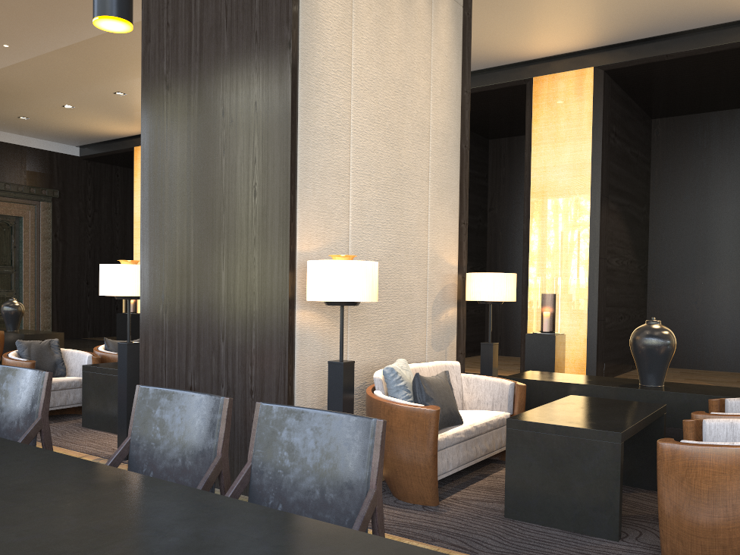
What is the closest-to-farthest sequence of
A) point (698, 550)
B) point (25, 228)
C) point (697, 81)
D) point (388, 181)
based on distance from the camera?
point (698, 550), point (388, 181), point (697, 81), point (25, 228)

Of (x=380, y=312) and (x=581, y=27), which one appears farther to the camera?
(x=581, y=27)

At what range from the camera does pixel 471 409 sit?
4.68 m

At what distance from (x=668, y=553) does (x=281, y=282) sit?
2.25m

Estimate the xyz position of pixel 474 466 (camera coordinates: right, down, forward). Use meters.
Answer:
(0.70, 1.27, 4.44)

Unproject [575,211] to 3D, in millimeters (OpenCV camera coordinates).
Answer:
(2748, -885, 9034)

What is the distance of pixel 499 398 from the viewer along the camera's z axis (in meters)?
4.66

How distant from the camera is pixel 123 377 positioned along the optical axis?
4.50 meters

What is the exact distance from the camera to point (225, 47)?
3.91 meters

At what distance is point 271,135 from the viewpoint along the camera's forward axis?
3.69 metres

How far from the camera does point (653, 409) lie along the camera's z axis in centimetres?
376

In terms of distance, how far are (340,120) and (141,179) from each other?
4.43 ft

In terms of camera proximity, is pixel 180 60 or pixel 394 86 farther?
pixel 394 86

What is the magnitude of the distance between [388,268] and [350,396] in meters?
1.18

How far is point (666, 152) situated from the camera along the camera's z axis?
36.6ft

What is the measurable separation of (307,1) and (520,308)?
31.2 feet

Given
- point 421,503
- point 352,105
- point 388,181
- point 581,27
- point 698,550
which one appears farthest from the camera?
point 581,27

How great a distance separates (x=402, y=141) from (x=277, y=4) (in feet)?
4.15

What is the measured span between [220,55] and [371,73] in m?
0.93

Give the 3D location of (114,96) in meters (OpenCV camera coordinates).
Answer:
(-4.29, -3.03, 11.50)

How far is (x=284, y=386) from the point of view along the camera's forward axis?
3590 millimetres

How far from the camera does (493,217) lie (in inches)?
507

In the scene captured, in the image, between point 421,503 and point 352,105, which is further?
point 352,105
